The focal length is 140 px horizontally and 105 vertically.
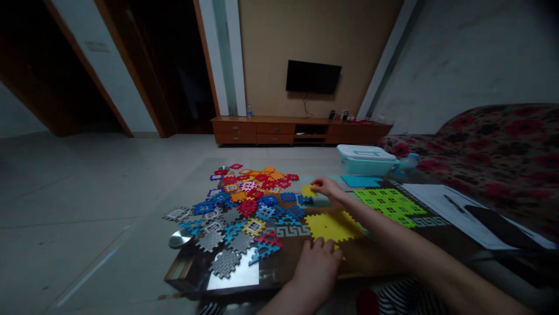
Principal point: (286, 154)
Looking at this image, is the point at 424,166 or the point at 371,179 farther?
the point at 424,166

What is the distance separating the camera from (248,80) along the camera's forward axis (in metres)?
1.746

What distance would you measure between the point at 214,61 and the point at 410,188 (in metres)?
2.260

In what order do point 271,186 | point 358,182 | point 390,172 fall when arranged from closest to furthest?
point 271,186
point 358,182
point 390,172

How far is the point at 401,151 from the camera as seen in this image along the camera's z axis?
1136 mm

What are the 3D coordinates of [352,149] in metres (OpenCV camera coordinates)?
(0.342, -0.037, 0.721)

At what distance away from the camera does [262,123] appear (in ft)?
6.021

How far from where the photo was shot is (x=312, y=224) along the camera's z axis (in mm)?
402

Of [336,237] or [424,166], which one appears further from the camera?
[424,166]

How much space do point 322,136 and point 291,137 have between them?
463 millimetres

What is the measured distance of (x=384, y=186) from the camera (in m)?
0.619

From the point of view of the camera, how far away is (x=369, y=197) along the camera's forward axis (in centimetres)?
53.8

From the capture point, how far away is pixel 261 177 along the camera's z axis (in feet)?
1.983

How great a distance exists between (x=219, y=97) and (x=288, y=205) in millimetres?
2000

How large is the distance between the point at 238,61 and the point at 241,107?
65.1 cm

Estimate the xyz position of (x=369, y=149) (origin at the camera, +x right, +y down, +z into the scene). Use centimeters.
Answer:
(44.0, -3.7, 73.5)

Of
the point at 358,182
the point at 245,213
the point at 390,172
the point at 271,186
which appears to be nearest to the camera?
the point at 245,213

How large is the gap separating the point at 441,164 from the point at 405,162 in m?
0.694

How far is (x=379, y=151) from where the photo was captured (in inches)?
28.37

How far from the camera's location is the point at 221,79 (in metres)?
1.656

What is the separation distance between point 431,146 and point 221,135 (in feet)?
7.321

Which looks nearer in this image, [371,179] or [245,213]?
[245,213]

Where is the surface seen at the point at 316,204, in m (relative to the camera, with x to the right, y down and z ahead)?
(0.103, 0.228, 0.479)
